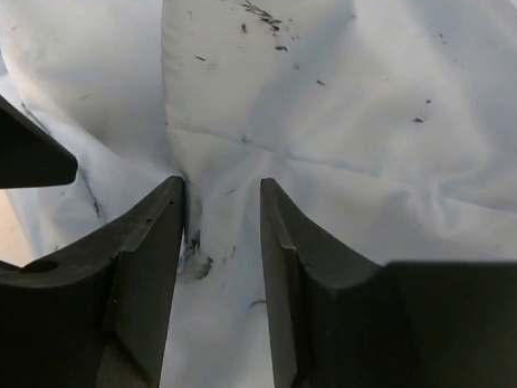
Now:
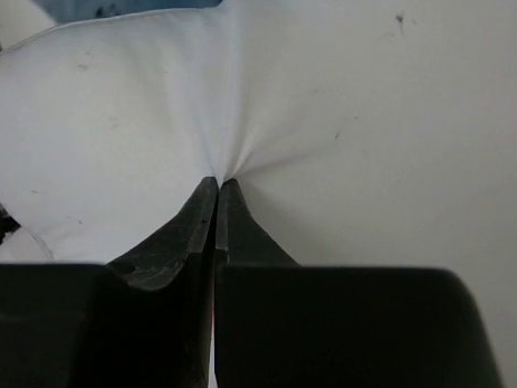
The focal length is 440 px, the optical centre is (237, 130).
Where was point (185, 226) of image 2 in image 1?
on the gripper
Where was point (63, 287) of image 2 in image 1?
on the gripper
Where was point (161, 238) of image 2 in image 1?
on the gripper
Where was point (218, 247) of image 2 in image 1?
on the gripper
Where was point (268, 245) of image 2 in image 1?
on the gripper
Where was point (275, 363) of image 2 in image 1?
on the gripper
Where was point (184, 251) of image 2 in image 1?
on the gripper
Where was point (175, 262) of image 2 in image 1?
on the gripper
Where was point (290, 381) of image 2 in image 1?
on the gripper
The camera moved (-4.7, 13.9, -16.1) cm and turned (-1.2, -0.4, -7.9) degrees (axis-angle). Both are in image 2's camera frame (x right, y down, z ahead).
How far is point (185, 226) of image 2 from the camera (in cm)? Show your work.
Match in image 1: it moves with the camera, so can't triangulate
Estimated depth ≈ 9.8 cm
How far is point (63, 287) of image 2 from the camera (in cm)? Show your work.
Match in image 1: it moves with the camera, so can't triangulate
Estimated depth ≈ 3.2 cm
